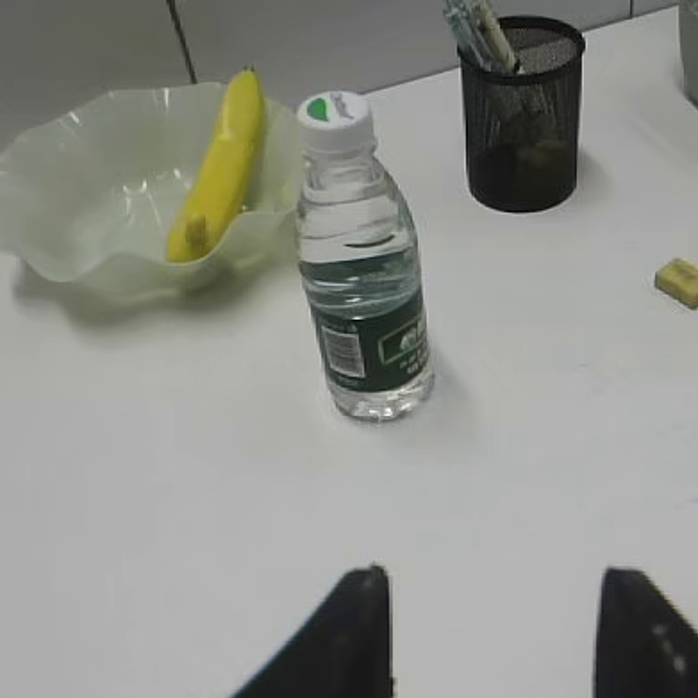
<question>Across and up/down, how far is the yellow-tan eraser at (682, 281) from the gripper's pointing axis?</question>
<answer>Shift 121 millimetres right and 49 millimetres down.</answer>
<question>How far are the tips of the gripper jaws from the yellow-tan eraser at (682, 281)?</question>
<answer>436 millimetres from the fingertips.</answer>
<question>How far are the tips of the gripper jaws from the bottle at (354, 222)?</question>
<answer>296 millimetres from the fingertips.</answer>
